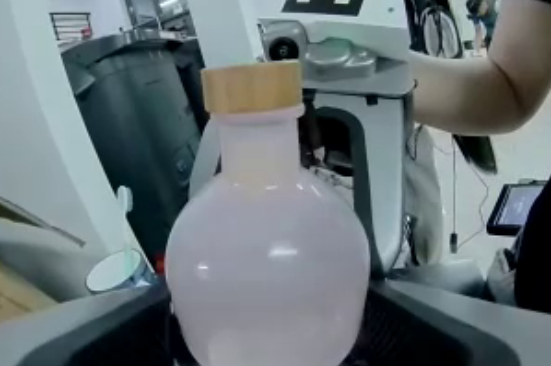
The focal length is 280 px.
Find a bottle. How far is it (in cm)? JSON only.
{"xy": [269, 263], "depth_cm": 6.2}
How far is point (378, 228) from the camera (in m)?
0.106
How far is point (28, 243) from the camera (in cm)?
70.1
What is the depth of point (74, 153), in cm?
56.1
